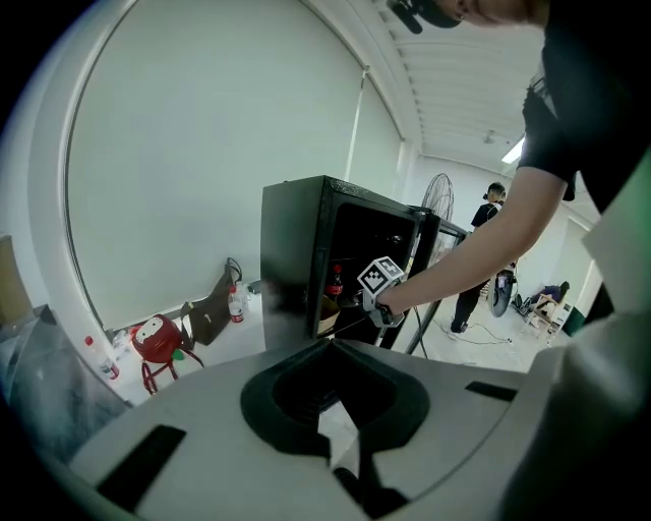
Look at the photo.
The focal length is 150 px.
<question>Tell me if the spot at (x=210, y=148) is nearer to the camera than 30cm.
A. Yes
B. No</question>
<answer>B</answer>
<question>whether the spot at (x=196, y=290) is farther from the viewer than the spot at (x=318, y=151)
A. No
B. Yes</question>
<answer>A</answer>
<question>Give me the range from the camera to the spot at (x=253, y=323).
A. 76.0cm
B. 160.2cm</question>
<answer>A</answer>
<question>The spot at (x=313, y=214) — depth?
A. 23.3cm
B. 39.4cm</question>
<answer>A</answer>
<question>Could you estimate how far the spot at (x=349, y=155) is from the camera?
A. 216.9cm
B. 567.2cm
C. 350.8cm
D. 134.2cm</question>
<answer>D</answer>
